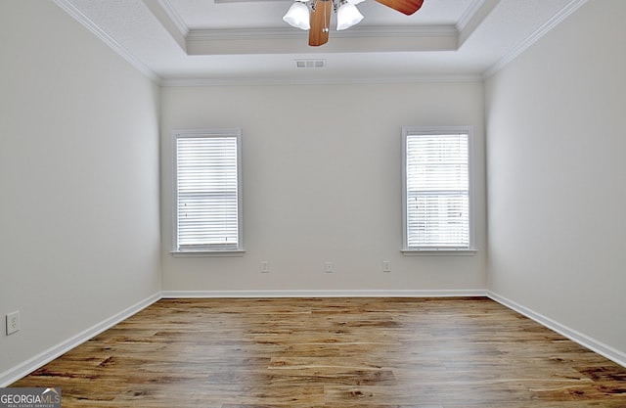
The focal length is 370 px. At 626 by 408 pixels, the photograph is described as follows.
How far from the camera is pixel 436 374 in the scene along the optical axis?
242 cm

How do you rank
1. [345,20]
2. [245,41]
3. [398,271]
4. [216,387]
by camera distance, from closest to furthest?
[216,387] → [345,20] → [245,41] → [398,271]

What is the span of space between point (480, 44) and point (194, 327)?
3924mm

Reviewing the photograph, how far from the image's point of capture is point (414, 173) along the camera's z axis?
4520 millimetres

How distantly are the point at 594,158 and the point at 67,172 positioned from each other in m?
4.04

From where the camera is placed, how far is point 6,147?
233cm

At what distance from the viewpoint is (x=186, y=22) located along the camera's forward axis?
3629 millimetres

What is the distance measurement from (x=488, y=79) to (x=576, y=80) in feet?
5.22

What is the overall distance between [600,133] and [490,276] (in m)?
2.23

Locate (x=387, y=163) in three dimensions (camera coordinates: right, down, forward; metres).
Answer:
(0.92, -0.49, 4.55)

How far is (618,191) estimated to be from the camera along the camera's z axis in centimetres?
256

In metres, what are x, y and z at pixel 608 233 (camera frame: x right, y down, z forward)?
(2.12, 0.21, 2.65)

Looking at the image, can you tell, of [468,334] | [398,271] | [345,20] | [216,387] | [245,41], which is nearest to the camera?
[216,387]

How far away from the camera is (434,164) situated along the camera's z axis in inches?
178

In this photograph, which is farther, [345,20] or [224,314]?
[224,314]

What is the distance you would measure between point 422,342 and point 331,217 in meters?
1.96

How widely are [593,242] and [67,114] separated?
4168 millimetres

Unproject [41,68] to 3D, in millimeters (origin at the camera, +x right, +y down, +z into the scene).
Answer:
(-1937, -970, 2639)

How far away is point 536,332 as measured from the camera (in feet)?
10.6

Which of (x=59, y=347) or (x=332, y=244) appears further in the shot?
(x=332, y=244)

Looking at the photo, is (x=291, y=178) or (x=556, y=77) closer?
(x=556, y=77)

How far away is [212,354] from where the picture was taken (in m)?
2.78

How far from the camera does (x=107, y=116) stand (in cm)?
347
